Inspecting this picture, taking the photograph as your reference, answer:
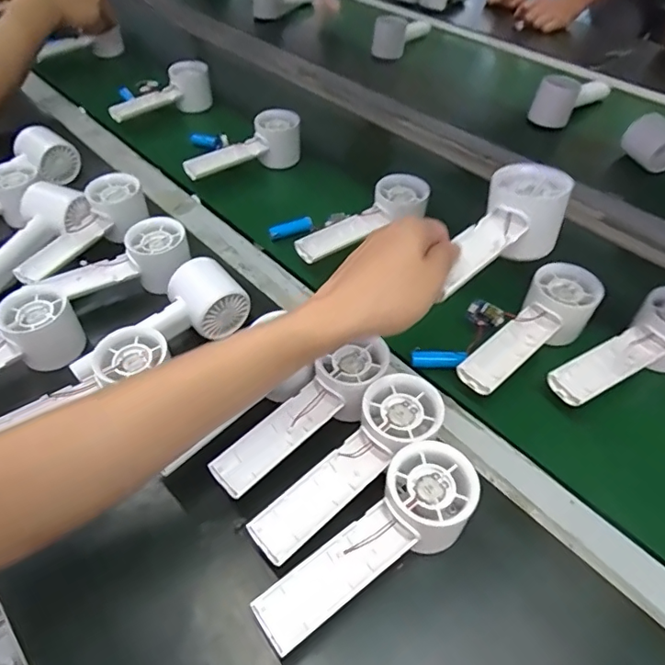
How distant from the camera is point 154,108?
2.472ft

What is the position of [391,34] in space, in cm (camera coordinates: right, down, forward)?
(10.7, -54.0, 93.0)

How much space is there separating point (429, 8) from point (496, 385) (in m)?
1.045

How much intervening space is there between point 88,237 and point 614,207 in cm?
58.7

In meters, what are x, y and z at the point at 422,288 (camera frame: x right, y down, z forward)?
(0.056, -0.027, 0.321)

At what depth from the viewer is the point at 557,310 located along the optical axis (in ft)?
1.529

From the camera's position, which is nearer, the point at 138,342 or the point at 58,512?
the point at 58,512

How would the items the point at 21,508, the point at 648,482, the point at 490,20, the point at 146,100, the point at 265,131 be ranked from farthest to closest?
the point at 490,20 → the point at 146,100 → the point at 265,131 → the point at 648,482 → the point at 21,508

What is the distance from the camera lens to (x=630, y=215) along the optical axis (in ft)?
1.990

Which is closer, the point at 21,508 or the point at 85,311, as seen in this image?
the point at 21,508

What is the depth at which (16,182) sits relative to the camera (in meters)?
0.568

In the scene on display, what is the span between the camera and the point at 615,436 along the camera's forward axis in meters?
0.472

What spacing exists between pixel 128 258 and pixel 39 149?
250 mm

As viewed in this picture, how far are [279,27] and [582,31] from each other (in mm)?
902

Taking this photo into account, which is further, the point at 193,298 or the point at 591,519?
the point at 193,298

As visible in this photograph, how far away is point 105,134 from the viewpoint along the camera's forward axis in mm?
731

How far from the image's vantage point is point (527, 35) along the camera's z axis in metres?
1.086

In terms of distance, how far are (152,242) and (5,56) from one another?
1.522 feet

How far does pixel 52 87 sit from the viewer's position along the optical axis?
0.764m

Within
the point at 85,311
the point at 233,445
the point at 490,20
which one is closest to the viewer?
the point at 233,445

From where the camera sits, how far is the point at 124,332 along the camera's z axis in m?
0.413

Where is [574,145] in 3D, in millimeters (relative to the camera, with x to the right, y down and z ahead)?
(360, -278, 775)

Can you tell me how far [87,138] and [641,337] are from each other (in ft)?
2.477
